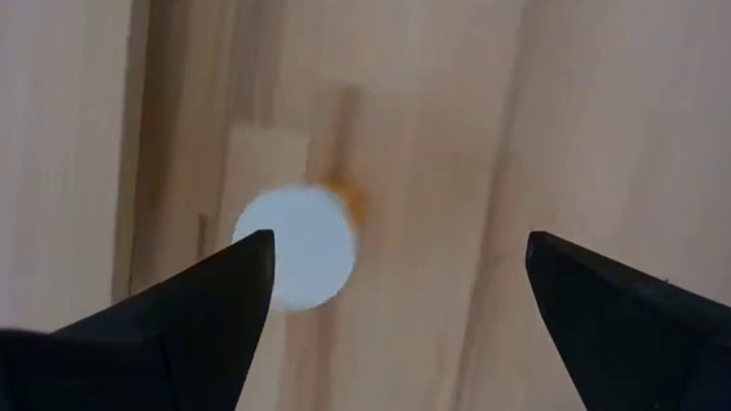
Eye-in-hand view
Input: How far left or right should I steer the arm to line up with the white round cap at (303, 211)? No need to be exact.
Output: Left: 3 cm.
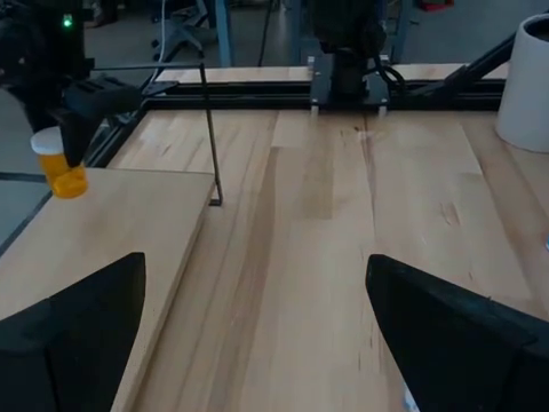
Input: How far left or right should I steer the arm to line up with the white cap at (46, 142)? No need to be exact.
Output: Left: 19 cm.
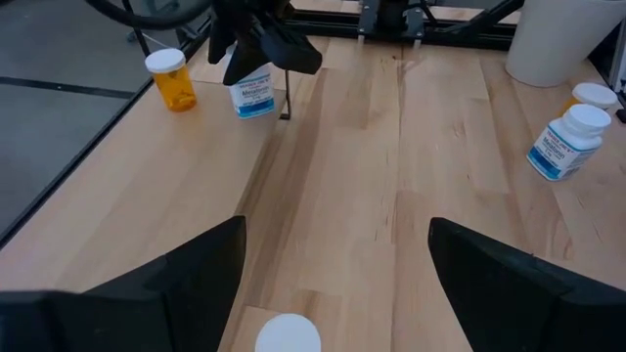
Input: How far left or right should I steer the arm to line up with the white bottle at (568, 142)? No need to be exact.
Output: Right: 27 cm.
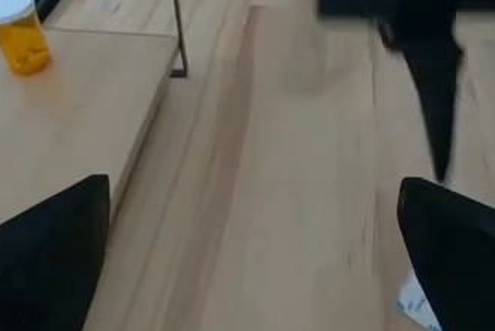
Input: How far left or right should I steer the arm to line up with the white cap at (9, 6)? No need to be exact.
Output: Left: 19 cm.
